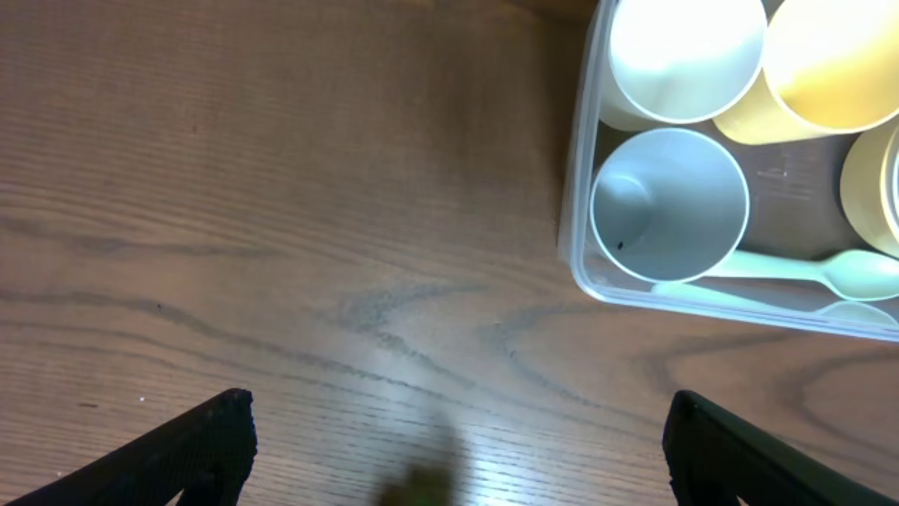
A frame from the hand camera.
Based on this wrist cam shot, is the yellow bowl at pixel (868, 190) left of where the TCP is now?
No.
Still short of the yellow bowl at pixel (868, 190) after the jaws advance 4 inches straight ahead?
Yes.
